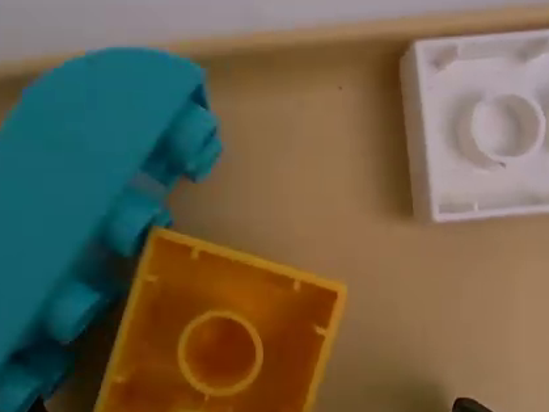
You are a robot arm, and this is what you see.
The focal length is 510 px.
lens-to-yellow brick at (258, 302) distance (m) = 0.082
distance between the surface at (545, 243) and the yellow brick at (258, 302) (m) = 0.062
further back: the surface at (178, 206) or the surface at (17, 255) = surface at (178, 206)
the surface at (21, 146) distance to camera (m) = 0.073
camera-nearest of the surface at (465, 150) and the surface at (195, 84) = surface at (195, 84)
real distance the surface at (178, 206) to the surface at (11, 33) (m) = 0.049
camera-to-surface at (545, 243) distance (m) = 0.105
depth of the surface at (11, 33) (m) = 0.102
